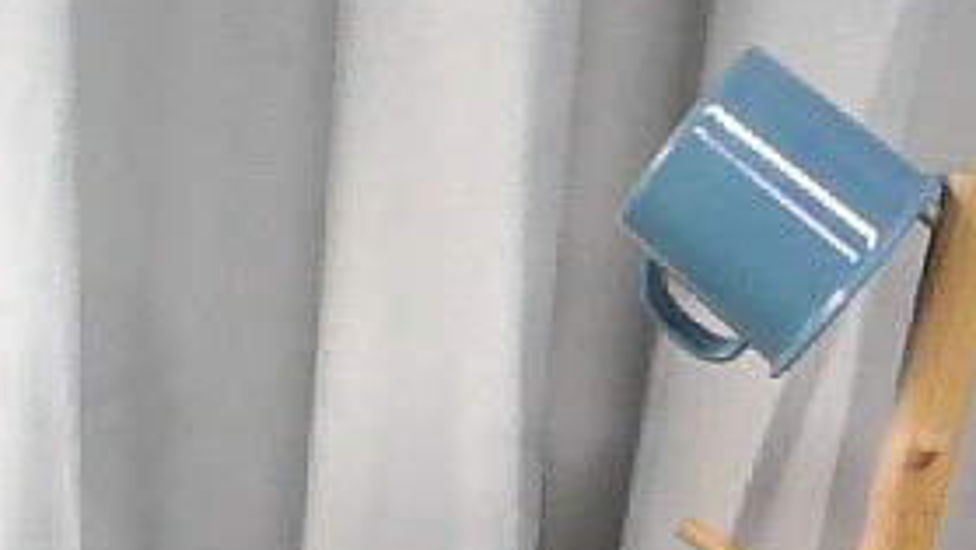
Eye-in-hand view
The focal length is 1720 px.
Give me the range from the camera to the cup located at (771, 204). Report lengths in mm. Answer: Somewhere near 471 millimeters.
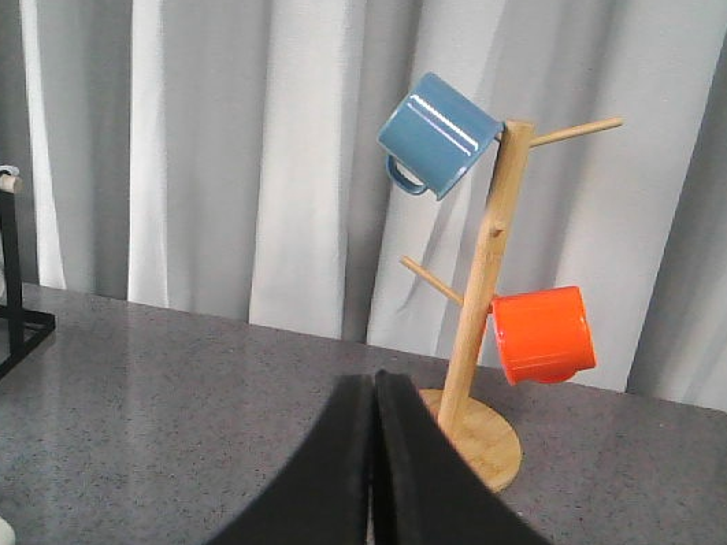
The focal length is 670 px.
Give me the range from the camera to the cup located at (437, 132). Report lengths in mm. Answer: Somewhere near 471 millimeters.
